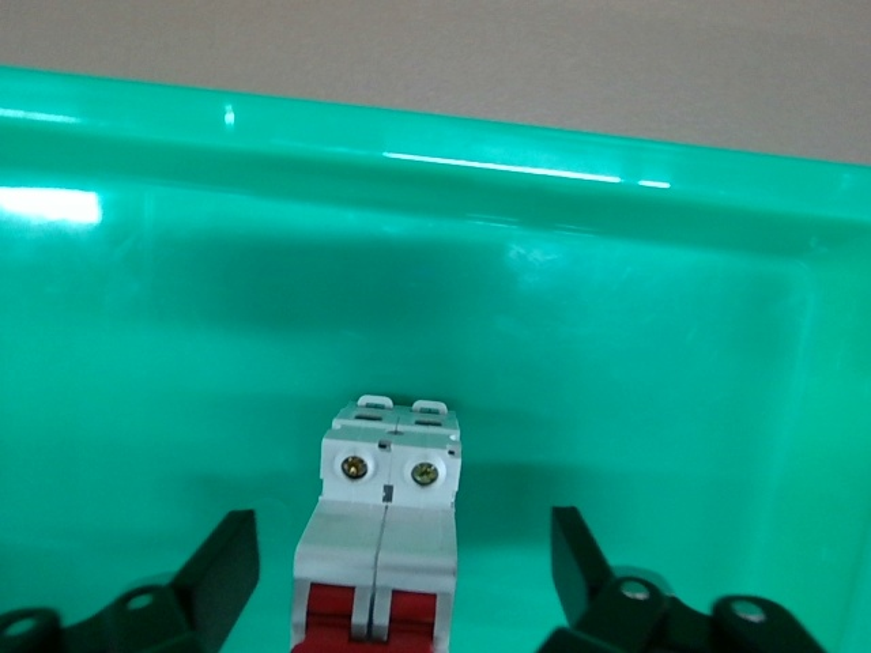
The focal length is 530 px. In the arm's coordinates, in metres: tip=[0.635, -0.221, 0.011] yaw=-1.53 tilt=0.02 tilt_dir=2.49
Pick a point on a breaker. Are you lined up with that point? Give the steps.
Breaker: pixel (376, 551)
Going straight down, the gripper lands at: (404, 520)
Gap right in the image ≈ -0.003 m
Gap up in the image ≈ 0.015 m (as if seen from straight overhead; perspective puts the point's pixel below the landing spot)
Image right, in the arm's axes = (cos(yaw), sin(yaw)) = (cos(-1.53), sin(-1.53)) = (0.041, -0.999)
Image up, in the arm's axes = (-sin(yaw), cos(yaw)) = (0.999, 0.041)
Move = gap right × image right + gap up × image up = -0.003 × (0.041, -0.999) + 0.015 × (0.999, 0.041) = (0.015, 0.004) m
Target = tip + move = (0.635, -0.221) + (0.015, 0.004) = (0.650, -0.217) m
Length of the move = √(0.015² + 0.004²) = 0.016 m
Lined up (within 0.02 m)? 0.016 < 0.02, so yes
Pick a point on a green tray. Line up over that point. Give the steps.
Green tray: pixel (636, 316)
Going straight down, the gripper lands at: (404, 520)
Gap right in the image ≈ 0.075 m
Gap up in the image ≈ 0.062 m
Image right, in the arm's axes = (cos(yaw), sin(yaw)) = (cos(-1.53), sin(-1.53)) = (0.041, -0.999)
Image up, in the arm's axes = (-sin(yaw), cos(yaw)) = (0.999, 0.041)
Move = gap right × image right + gap up × image up = 0.075 × (0.041, -0.999) + 0.062 × (0.999, 0.041) = (0.065, -0.072) m
Target = tip + move = (0.635, -0.221) + (0.065, -0.072) = (0.700, -0.293) m
Length of the move = √(0.065² + (-0.072)²) = 0.097 m
Lined up already (within 0.02 m)? 0.097 ≥ 0.02, so no
